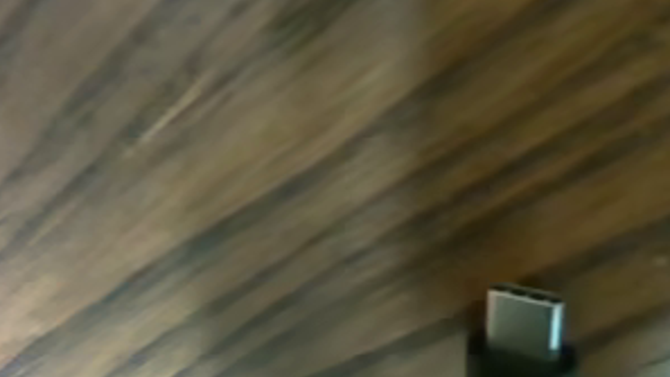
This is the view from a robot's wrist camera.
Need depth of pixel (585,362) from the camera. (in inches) 3
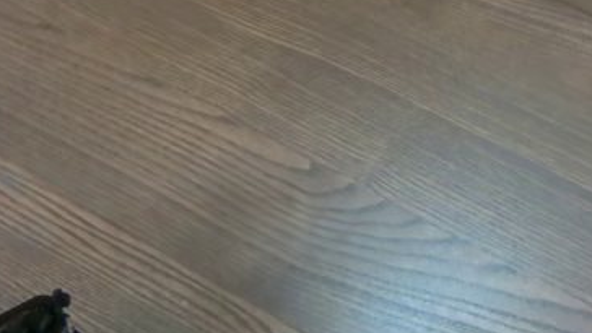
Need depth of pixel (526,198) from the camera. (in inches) 17
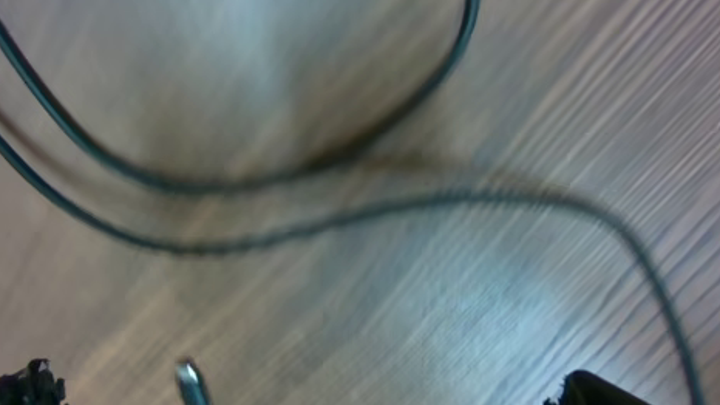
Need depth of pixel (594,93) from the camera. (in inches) 8
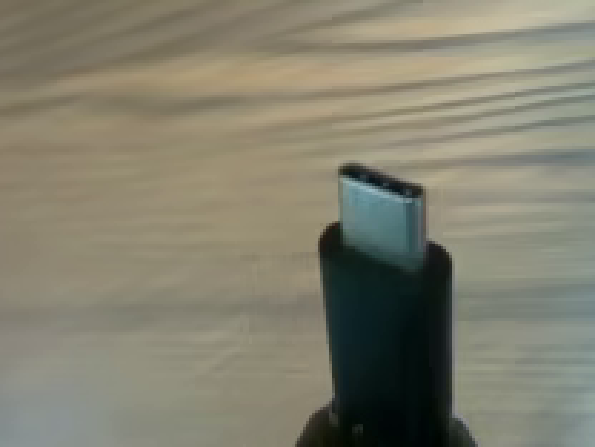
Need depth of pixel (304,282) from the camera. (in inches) 11
